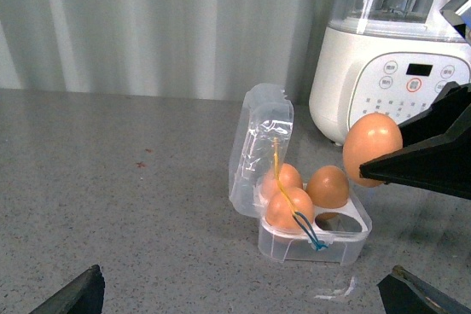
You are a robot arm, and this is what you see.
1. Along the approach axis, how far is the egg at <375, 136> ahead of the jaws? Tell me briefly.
That'd be 162 mm.
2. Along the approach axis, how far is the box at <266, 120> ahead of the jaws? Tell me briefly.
That'd be 167 mm.
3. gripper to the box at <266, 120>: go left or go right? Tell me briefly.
Right, that's it.
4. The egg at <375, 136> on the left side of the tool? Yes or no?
no
